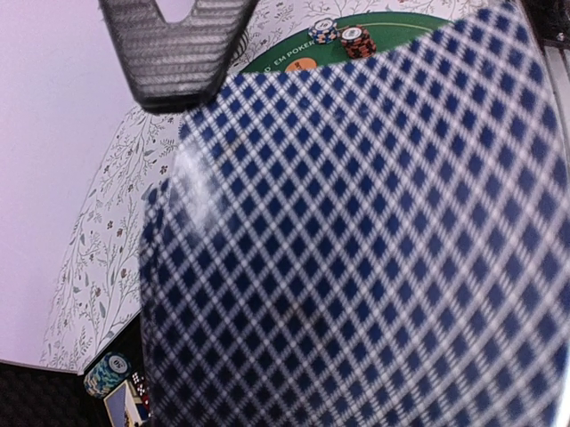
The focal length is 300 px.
Could you estimate how far pixel (x=60, y=346) is from the camera? Roughly is fine.
=> 17 in
What's the z-distance of pixel (x=59, y=12) from the camera? Roughly is fine.
=> 16 in
how far away is pixel (x=87, y=76) from the camera in this shot
Roughly is fine.
=> 20 in
Find the distance between pixel (x=101, y=268) and the camera. Roughly is fine.
=> 17 in
how far away is pixel (x=75, y=158) from the camera in this shot
Roughly is fine.
=> 20 in
